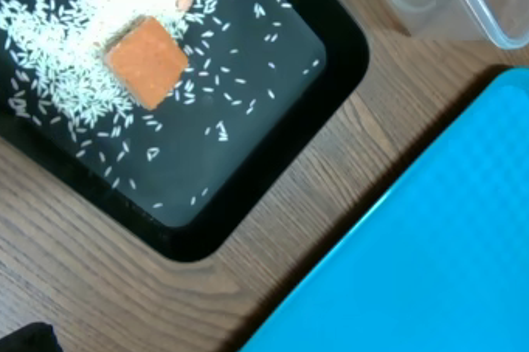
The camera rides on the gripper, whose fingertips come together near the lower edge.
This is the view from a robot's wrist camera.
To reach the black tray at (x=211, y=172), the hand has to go left.
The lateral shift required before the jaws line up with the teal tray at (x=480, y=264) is sixteen centimetres right.
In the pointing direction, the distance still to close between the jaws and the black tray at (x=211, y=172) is twenty-three centimetres.
